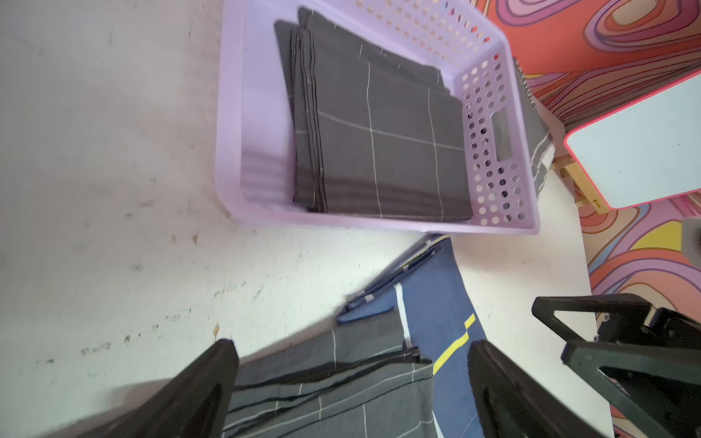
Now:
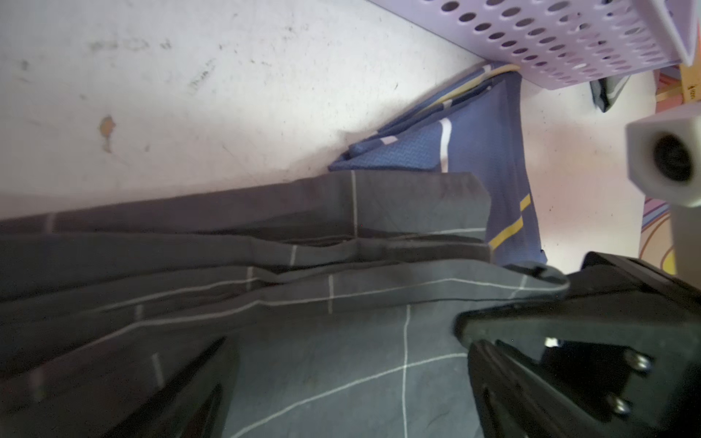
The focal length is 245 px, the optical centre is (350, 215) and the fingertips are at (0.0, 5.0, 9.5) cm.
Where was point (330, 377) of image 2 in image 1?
out of view
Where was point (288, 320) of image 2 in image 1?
[297, 430]
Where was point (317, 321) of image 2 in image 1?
[313, 427]
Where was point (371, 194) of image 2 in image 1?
[343, 341]
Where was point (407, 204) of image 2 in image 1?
[362, 342]
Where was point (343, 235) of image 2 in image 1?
[329, 370]
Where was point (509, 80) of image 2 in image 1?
[446, 243]
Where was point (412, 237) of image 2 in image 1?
[364, 361]
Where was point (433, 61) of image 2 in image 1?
[384, 245]
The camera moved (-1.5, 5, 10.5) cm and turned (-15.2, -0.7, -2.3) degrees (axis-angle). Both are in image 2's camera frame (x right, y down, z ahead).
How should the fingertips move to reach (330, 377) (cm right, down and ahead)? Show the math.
Match in image 1: out of view, so can't triangulate
Depth: about 11.8 cm
Right of the camera: about -1.0 cm
Down from the camera: about 7.3 cm
Offset = (right, down, depth) - fingertips = (-1.0, 7.3, 11.8) - (0.0, 5.0, 9.5) = (-1.0, 2.3, 2.3) cm
Between the fingers? no
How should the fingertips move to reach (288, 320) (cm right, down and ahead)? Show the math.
Match in image 1: (297, 430)
Lens distortion: small
Corrected for the turn = (297, 430) rotated by (15.2, 0.7, 2.3) degrees = (302, 333)
Disparity in x = 302 - 288 = 14 px
Pixels from centre = 302 - 350 = -48 px
Depth = (focal length * move right - pixels from centre * move ahead) / disparity = (245 * (-1.5) - (-48) * 10.5) / 14 = (-367.5 - (-504)) / 14 = 136.5 / 14 = 9.8 cm
Right of the camera: about -2.5 cm
Down from the camera: about 3.9 cm
Offset = (right, down, depth) - fingertips = (-2.5, 3.9, 9.8) - (0.0, 5.0, 9.5) = (-2.5, -1.1, 0.3) cm
Between the fingers? maybe
